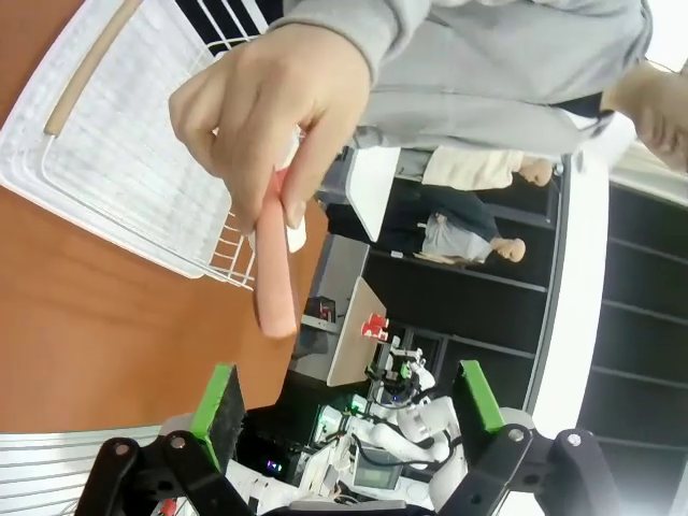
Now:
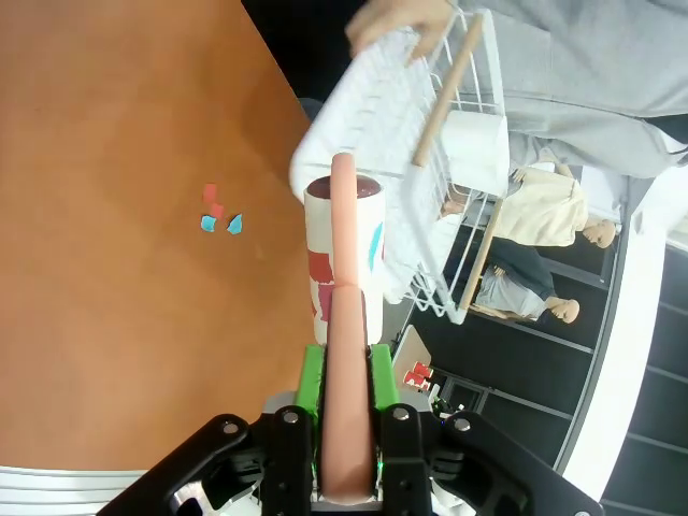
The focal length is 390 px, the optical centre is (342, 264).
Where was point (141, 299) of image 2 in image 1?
[98, 260]
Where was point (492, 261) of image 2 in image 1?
[434, 209]
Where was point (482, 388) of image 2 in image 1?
[441, 335]
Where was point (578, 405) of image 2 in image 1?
[539, 344]
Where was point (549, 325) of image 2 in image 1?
[498, 266]
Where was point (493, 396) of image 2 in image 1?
[453, 342]
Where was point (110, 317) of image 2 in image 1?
[73, 279]
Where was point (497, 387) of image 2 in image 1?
[455, 333]
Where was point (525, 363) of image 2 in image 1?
[480, 308]
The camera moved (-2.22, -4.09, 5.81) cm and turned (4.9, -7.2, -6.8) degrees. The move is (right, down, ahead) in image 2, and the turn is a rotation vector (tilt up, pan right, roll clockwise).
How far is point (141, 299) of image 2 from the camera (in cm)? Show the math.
Match in image 1: (98, 260)
Lens distortion: too large to triangulate
Depth ≈ 40.5 cm
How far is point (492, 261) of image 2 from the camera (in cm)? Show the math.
Match in image 1: (434, 209)
Lens distortion: too large to triangulate
Depth ≈ 255.8 cm
